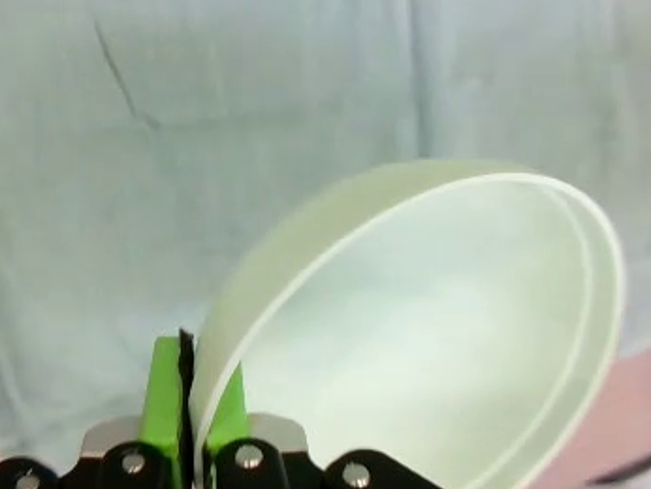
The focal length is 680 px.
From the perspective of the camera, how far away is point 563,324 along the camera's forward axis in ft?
0.598

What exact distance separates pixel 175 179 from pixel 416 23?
0.110m

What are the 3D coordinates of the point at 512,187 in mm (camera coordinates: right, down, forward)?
(44, -13, 158)

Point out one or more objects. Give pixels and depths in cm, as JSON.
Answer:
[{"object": "pale green mat", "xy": [279, 10], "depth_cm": 23.4}, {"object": "pale green bowl", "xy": [407, 328], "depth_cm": 17.7}]

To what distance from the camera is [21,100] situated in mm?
223

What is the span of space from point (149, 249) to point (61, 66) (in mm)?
81

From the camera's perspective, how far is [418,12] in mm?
248

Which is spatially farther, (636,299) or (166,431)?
(636,299)

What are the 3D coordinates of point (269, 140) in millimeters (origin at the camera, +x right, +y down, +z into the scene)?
(-21, -40, 257)

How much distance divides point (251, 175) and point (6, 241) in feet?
0.327

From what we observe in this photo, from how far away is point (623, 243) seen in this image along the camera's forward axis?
1.111 ft

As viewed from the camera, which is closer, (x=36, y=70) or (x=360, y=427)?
(x=360, y=427)

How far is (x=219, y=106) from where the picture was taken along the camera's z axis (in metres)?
0.245

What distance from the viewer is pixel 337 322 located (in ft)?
0.557

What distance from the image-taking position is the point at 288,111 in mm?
253

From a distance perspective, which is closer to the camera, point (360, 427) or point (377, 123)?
point (360, 427)

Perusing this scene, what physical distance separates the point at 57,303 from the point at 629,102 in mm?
271

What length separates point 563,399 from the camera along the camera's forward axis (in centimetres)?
19.0
